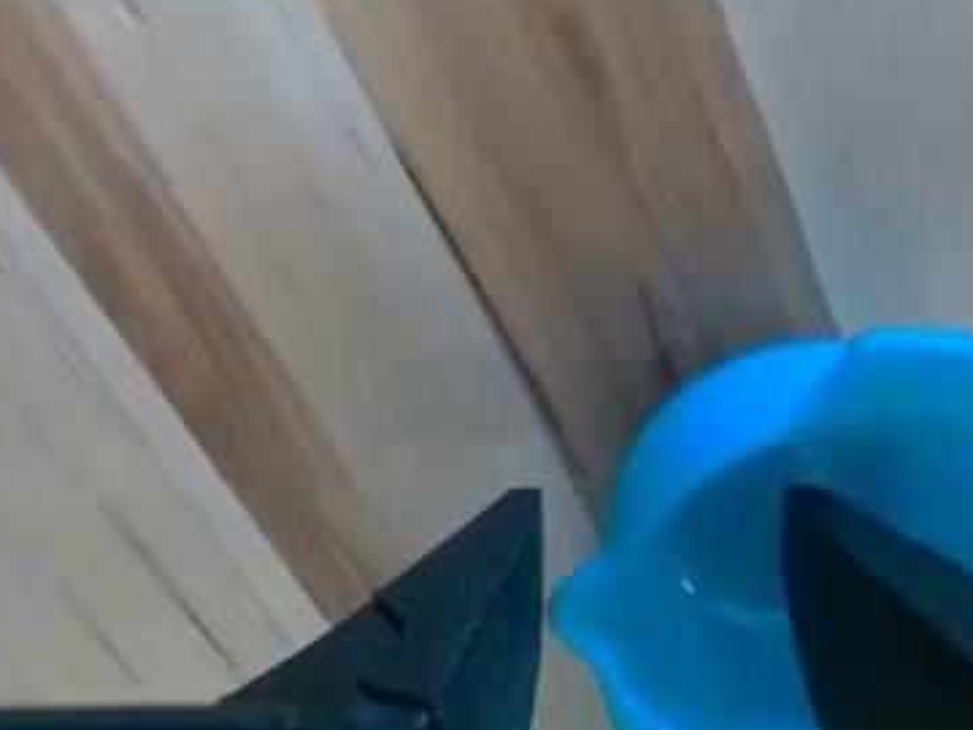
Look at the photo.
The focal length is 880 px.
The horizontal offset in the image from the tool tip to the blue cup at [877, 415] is 2.1 centimeters right.
